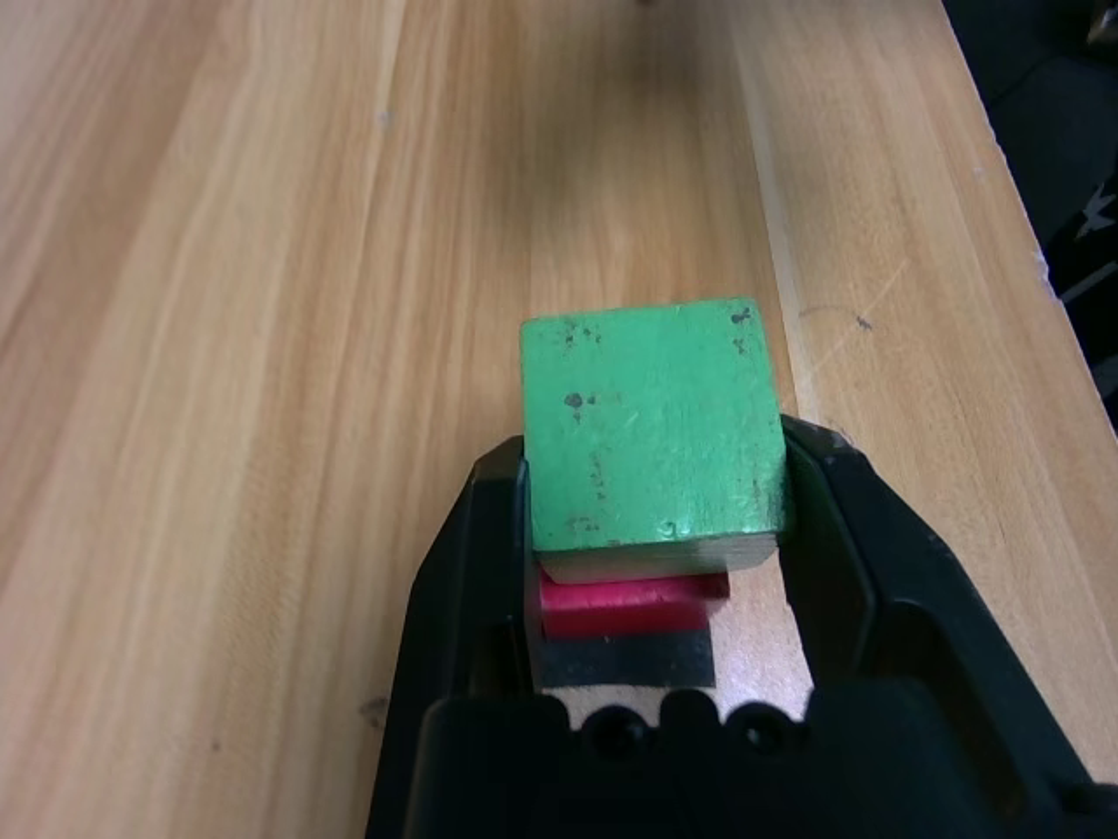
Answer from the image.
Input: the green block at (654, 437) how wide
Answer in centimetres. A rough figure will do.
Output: 4 centimetres or so.
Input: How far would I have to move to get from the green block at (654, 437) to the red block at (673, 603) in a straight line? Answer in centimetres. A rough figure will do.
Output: approx 4 centimetres
